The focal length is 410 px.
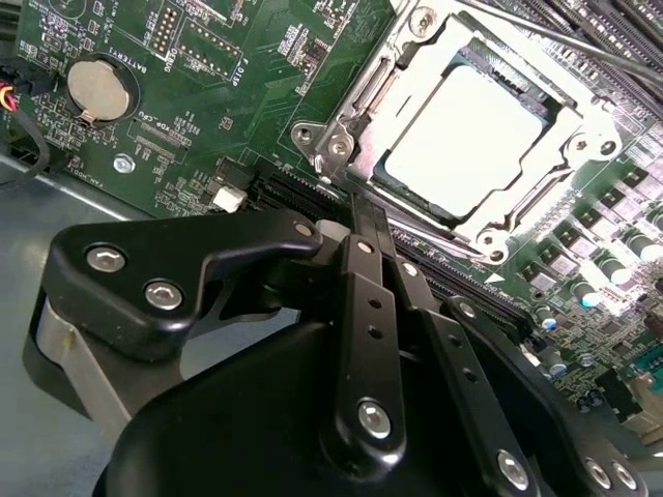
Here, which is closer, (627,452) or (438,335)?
(438,335)

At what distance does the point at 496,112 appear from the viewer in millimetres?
133

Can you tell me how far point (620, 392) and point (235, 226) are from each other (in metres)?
0.206

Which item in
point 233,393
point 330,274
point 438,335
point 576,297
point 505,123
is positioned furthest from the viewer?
point 576,297

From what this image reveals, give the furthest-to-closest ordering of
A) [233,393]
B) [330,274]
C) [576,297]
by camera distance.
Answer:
[576,297] > [330,274] > [233,393]

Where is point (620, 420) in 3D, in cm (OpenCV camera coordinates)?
(13.7, 8.2, 19.2)

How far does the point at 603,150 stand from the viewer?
0.148 meters

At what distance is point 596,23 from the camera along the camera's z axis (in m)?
0.124

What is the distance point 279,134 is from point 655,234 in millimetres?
154

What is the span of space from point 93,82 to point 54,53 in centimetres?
1.7

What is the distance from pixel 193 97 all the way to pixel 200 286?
0.297ft

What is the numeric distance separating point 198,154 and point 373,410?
4.75 inches

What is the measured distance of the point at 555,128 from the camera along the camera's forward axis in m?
0.137

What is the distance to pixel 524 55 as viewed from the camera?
0.129m

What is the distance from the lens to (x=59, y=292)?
0.068 meters

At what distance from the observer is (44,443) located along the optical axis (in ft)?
0.801

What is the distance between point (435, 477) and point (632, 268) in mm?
157

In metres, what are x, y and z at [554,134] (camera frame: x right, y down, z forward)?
(0.076, -0.038, 0.138)

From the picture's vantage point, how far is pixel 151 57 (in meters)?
0.135

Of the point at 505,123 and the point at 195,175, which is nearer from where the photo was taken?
the point at 505,123

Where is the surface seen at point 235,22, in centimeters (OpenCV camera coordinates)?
(-3.0, -7.1, 12.9)

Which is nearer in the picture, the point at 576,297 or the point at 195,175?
the point at 195,175

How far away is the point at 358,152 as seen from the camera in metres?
0.145
